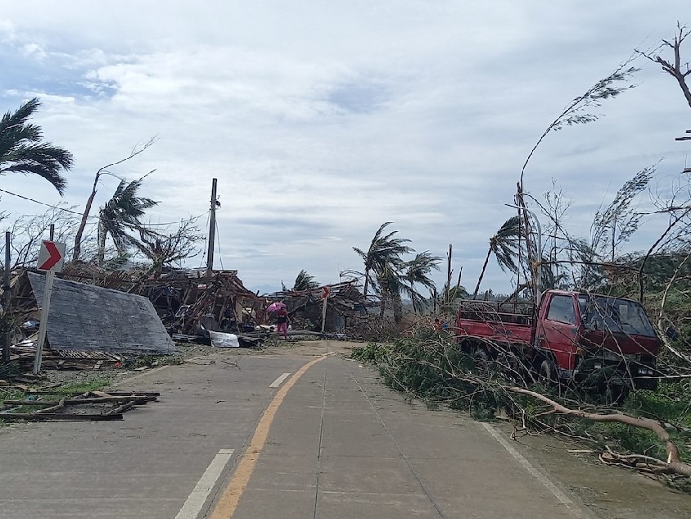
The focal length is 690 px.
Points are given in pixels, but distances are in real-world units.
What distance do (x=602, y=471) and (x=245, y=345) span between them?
20.2 m

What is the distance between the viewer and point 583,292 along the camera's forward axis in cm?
1238

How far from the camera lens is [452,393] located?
1211cm

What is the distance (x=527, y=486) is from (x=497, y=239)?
49.5 feet

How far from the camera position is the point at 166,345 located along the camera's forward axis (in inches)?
818

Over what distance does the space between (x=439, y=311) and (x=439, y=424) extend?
30.1 feet

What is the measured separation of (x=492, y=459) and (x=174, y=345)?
53.1 ft

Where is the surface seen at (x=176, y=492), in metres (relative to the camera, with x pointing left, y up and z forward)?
(1.42, -1.96, 5.82)

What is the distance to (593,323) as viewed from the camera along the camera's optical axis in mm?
12219

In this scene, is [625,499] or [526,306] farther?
[526,306]

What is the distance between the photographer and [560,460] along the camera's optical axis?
8012 mm

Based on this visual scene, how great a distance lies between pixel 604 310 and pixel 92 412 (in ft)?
27.9

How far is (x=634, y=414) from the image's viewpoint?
9392mm

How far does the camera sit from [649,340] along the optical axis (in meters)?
12.2

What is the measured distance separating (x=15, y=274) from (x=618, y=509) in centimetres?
1818

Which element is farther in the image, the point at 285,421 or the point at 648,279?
the point at 648,279

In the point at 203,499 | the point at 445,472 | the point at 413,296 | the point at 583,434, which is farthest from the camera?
the point at 413,296

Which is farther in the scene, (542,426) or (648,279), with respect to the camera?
(648,279)

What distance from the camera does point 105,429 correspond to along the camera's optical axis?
8.47 metres

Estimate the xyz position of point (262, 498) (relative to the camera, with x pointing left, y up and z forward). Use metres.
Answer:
(0.69, -1.97, 5.74)

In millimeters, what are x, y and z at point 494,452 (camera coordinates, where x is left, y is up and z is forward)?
(-1739, -2263, 8158)

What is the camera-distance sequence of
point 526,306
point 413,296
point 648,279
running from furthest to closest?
point 413,296, point 526,306, point 648,279

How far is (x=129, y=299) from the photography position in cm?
2152
